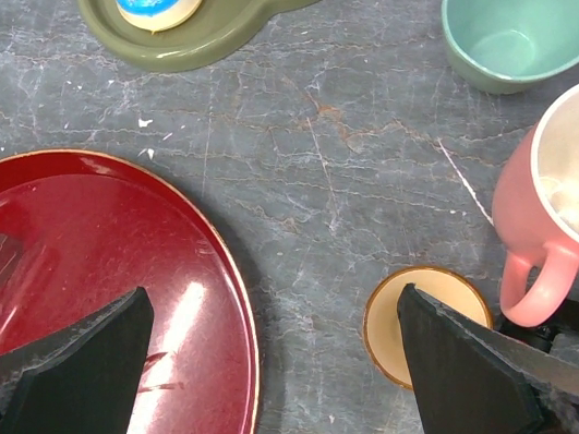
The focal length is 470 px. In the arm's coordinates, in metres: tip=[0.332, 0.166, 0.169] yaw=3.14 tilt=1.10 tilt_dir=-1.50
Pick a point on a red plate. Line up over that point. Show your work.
Red plate: at (112, 232)
Where the gripper would land: (315, 322)
Offset right in the image ≈ -0.141 m
Offset up in the image ≈ 0.064 m
Image right, in the arm's axes = (cos(yaw), sin(yaw)) = (cos(3.14), sin(3.14)) = (-1.000, 0.002)
Image up, in the arm's axes = (-sin(yaw), cos(yaw)) = (-0.002, -1.000)
Move = offset right × image right + offset up × image up = -0.141 × (-1.000, 0.002) + 0.064 × (-0.002, -1.000) = (0.141, -0.064) m
Target = tip + move = (0.332, 0.166) + (0.141, -0.064) = (0.473, 0.102) m
Length of the move = √(0.141² + (-0.064)²) = 0.155 m
Lined up before the move (within 0.02 m)? 0.155 ≥ 0.02, so no
